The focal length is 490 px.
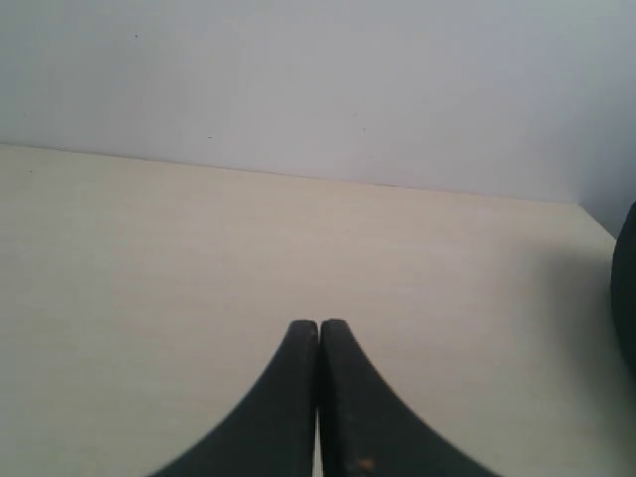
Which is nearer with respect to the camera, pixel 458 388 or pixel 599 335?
pixel 458 388

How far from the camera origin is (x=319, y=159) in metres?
0.69

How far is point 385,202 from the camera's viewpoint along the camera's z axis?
2.192 feet

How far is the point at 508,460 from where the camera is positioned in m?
0.33

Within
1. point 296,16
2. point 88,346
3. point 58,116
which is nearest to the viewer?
point 88,346

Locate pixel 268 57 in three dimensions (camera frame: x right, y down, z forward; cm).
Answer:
(-6.0, -20.6, 62.0)

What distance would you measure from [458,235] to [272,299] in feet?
0.89

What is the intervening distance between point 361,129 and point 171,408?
17.56 inches

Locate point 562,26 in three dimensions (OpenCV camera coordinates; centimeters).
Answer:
(29.7, -23.3, 59.6)

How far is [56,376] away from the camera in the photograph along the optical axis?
352mm

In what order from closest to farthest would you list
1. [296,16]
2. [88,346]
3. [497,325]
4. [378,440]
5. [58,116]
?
[378,440]
[88,346]
[497,325]
[296,16]
[58,116]

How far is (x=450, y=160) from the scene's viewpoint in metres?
0.69

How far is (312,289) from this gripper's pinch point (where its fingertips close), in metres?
0.36

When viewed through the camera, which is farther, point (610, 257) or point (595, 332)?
point (610, 257)

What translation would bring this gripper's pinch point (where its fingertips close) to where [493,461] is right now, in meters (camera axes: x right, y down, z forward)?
(0.117, 0.128, 0.210)

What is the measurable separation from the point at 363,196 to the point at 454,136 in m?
0.15

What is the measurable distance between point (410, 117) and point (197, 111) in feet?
0.94

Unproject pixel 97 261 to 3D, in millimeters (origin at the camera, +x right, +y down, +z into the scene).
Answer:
(-211, 40, 477)

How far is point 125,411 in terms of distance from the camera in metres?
0.33

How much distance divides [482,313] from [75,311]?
36.6 cm

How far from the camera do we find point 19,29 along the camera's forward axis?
61.0 centimetres

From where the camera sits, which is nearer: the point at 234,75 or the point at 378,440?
the point at 378,440

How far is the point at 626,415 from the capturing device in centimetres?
37.9

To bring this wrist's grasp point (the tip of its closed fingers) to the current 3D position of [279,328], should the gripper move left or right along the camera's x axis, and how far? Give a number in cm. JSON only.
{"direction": "left", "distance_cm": 3.3}

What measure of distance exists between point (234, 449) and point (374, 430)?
0.066ft

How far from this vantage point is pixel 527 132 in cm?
66.8

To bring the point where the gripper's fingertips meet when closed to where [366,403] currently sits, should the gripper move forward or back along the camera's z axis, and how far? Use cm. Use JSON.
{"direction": "back", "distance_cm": 4.0}
